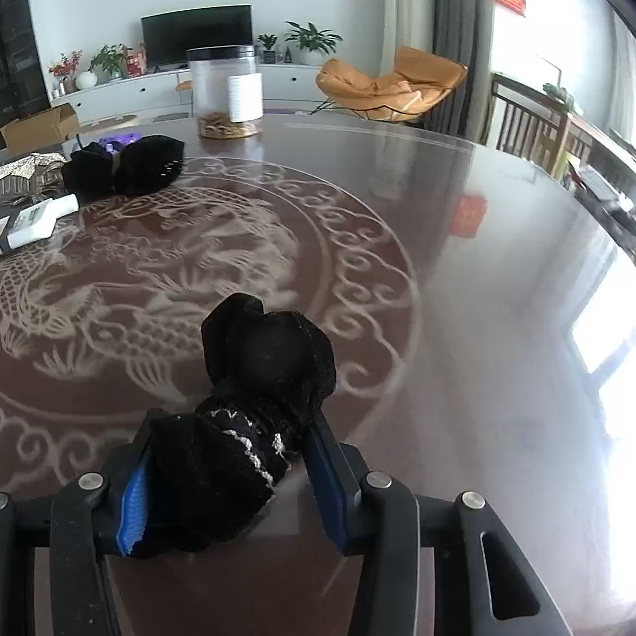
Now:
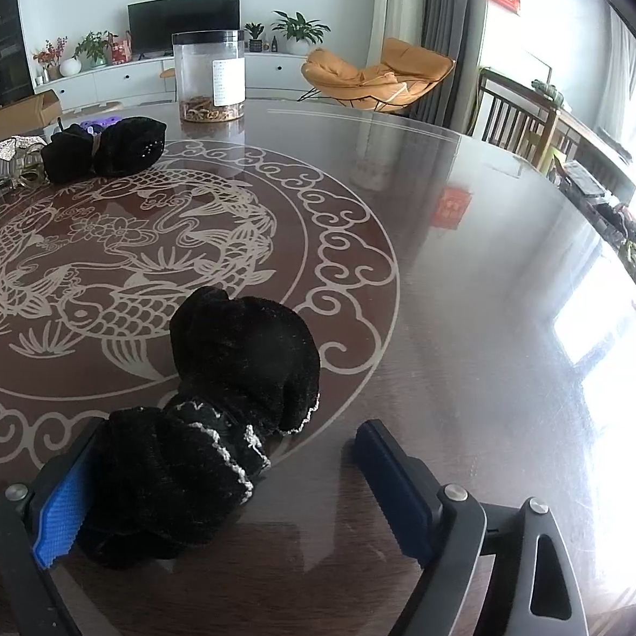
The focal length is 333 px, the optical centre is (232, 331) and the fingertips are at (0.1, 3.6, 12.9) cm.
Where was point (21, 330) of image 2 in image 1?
[45, 349]
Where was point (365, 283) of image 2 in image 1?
[383, 302]
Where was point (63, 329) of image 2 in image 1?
[87, 349]
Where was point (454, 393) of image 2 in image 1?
[471, 412]
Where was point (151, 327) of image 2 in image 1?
[174, 349]
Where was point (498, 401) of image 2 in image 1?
[514, 419]
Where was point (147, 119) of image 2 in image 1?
[166, 138]
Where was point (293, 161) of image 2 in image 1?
[311, 178]
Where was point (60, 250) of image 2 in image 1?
[83, 269]
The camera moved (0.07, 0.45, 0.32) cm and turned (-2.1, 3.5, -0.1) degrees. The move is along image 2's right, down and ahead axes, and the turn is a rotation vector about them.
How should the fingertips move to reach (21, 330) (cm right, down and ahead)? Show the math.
Same point in image 1: (45, 349)
Lens distortion: too large to triangulate
Estimated depth ~ 15.4 cm
Right of the camera ~ -11.4 cm
Down from the camera ~ -0.1 cm
From the fingertips = (right, down, depth) - fingertips = (-11.4, -0.1, 15.4) - (0.1, 3.6, 12.9) = (-11.5, -3.7, 2.5) cm
If I closed now, would that point be between the fingertips? no
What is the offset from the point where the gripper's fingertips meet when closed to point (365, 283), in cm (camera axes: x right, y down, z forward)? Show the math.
Same point in image 1: (383, 302)
Lens distortion: small
Corrected for the turn = (383, 302) rotated by (2.1, -3.5, 0.1) degrees = (360, 291)
Disparity in y = 291 - 283 = 8 px, too small to triangulate
Estimated depth ~ 17.0 cm
Right of the camera ~ 7.2 cm
Down from the camera ~ -2.6 cm
From the fingertips = (right, down, depth) - fingertips = (7.2, -2.6, 17.0) - (0.1, 3.6, 12.9) = (7.1, -6.2, 4.1) cm
If I closed now, would that point be between the fingertips? no
